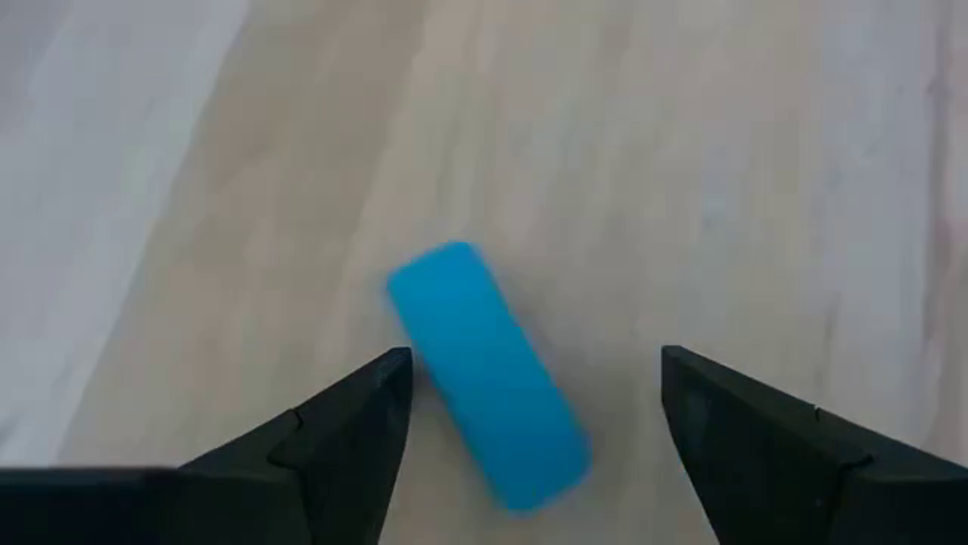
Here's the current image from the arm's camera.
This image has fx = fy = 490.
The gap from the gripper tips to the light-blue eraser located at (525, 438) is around 2 cm.
